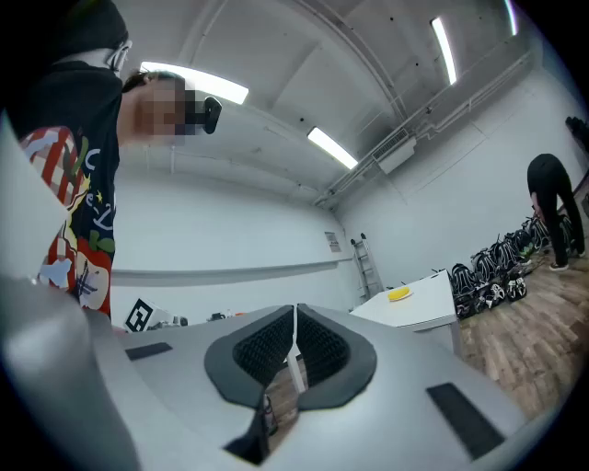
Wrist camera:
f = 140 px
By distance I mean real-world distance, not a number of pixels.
The distance separating the spot at 342,295 and the spot at 214,292 is roughly two hundred forty-eight centimetres.
The z-distance from the camera to the spot at 342,295 is two hundred eighty centimetres.
Straight-line distance, the spot at 280,198 to the spot at 232,277: one hundred eighty-seven centimetres.
When the spot at 321,188 and the spot at 232,277 are compared by distance to the camera, the closer is the spot at 232,277.
Between the spot at 280,198 and the spot at 214,292, the more distant from the lens is the spot at 280,198.
Measured from the camera, the spot at 392,206 is two hundred ninety centimetres away.
The spot at 398,200 is at a depth of two hundred seventy-eight centimetres.
The direct distance between the spot at 321,188 and the spot at 398,200 works out to one hundred ninety-one centimetres.
